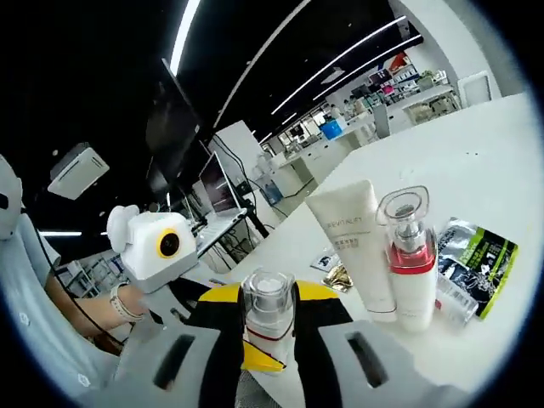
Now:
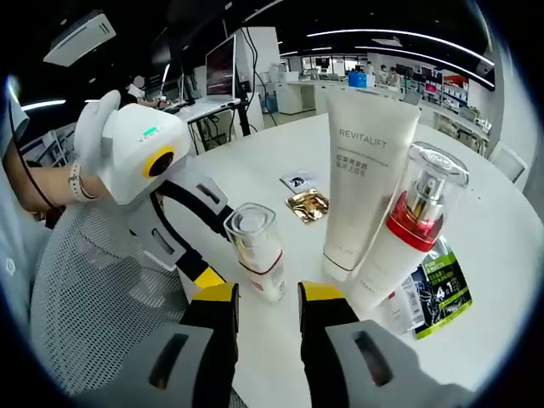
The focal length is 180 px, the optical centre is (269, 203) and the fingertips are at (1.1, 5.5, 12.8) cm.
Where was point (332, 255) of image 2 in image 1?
[374, 307]
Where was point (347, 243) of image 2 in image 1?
[377, 294]
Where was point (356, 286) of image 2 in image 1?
[402, 319]
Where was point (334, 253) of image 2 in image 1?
[374, 306]
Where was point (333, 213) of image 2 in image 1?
[355, 280]
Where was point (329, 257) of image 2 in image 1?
[373, 310]
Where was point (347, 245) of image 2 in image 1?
[378, 295]
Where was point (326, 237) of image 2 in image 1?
[361, 298]
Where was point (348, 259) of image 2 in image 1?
[386, 304]
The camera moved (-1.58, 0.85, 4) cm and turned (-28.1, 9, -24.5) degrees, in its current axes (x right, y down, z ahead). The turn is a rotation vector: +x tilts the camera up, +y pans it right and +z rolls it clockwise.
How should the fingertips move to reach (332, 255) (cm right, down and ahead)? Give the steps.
Match in image 1: (374, 307)
Lens distortion: too large to triangulate
Depth ≈ 16.3 cm
Right of the camera ≈ 6.1 cm
Down from the camera ≈ 5.0 cm
From the fingertips = (right, down, depth) - fingertips = (6.1, 5.0, 16.3) - (1.1, 5.5, 12.8) = (5.0, -0.5, 3.5) cm
Would closing now pinch that exact spot? no
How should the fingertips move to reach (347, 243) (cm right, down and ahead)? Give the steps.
Match in image 1: (377, 294)
Lens distortion: too large to triangulate
Depth ≈ 13.8 cm
Right of the camera ≈ 6.5 cm
Down from the camera ≈ 3.3 cm
From the fingertips = (right, down, depth) - fingertips = (6.5, 3.3, 13.8) - (1.1, 5.5, 12.8) = (5.4, -2.2, 1.0) cm
Would closing now pinch that exact spot? no
